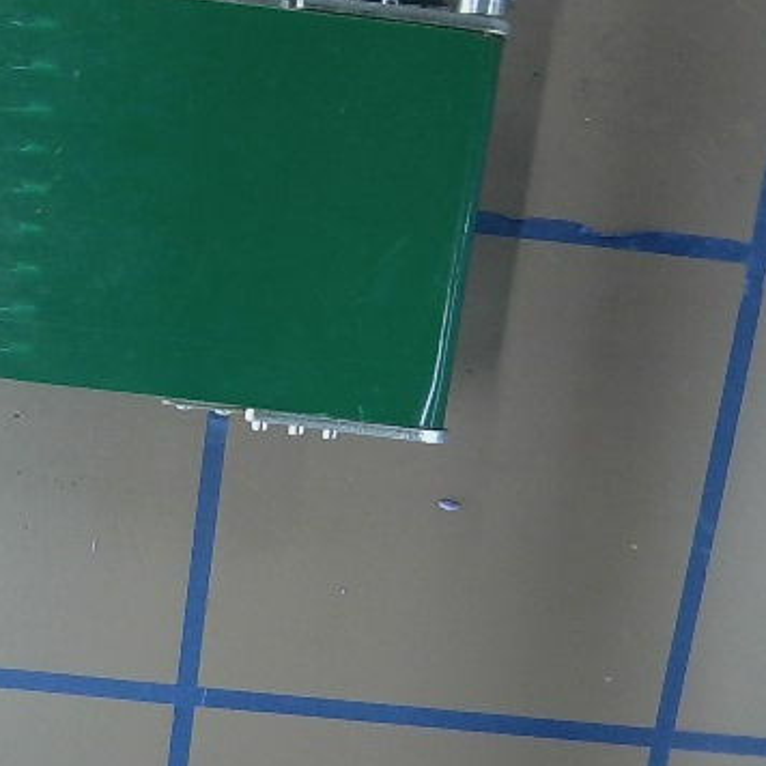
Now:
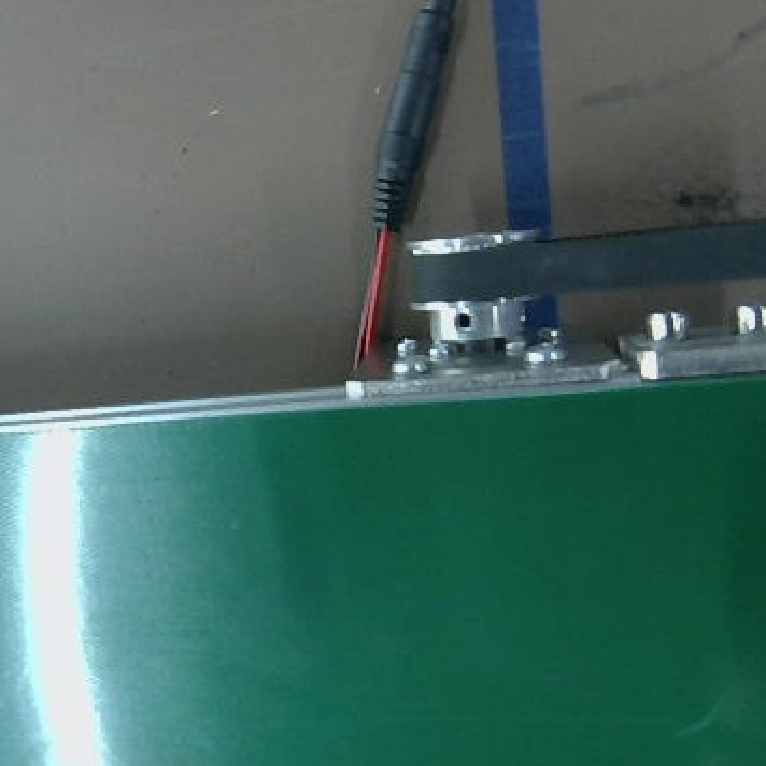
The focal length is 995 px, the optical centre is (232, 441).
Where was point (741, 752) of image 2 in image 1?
[310, 210]
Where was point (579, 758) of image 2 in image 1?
[234, 204]
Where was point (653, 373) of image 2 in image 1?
[301, 6]
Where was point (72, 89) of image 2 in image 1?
out of view
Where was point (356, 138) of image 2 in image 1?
out of view
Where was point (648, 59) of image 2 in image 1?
out of view
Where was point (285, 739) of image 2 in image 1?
[83, 176]
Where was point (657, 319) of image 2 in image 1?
out of view
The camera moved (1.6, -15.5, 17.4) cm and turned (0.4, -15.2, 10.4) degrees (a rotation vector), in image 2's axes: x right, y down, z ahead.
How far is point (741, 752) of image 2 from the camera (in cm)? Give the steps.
In image 1: (310, 210)
Lens distortion: small
Corrected for the turn = (310, 210) rotated by (-0.4, 15.2, -10.4) degrees = (540, 170)
Parallax in y = 170 - 752 = -582 px
Pixels from centre = 170 - 441 = -271 px
Depth = (focal length * move down - pixels from centre * move ahead) / parallax = (995 * (-15.5) - (-271) * 17.4) / (-582) = (-15422.5 - (-4715.4)) / (-582) = -10707.1 / (-582) = 18.4 cm
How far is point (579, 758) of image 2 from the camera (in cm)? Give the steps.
In image 1: (234, 204)
Lens distortion: small
Corrected for the turn = (234, 204) rotated by (-0.4, 15.2, -10.4) degrees = (458, 183)
Parallax in y = 183 - 758 = -575 px
Pixels from centre = 183 - 441 = -258 px
Depth = (focal length * move down - pixels from centre * move ahead) / parallax = (995 * (-15.5) - (-258) * 17.4) / (-575) = (-15422.5 - (-4489.2)) / (-575) = -10933.3 / (-575) = 19.0 cm
